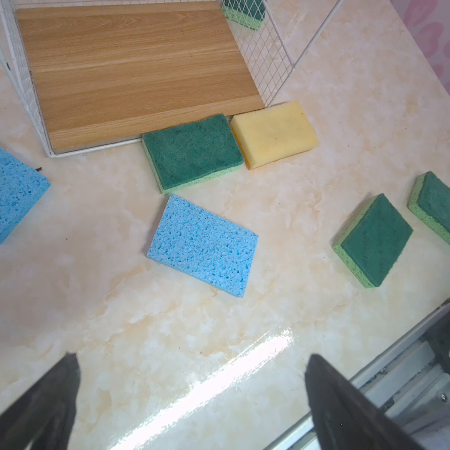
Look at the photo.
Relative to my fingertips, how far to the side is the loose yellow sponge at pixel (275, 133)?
11.6 cm right
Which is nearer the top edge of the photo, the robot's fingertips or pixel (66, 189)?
Pixel (66, 189)
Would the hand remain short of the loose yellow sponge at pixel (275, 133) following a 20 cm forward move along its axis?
Yep
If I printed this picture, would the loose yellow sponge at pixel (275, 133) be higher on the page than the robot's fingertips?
Yep
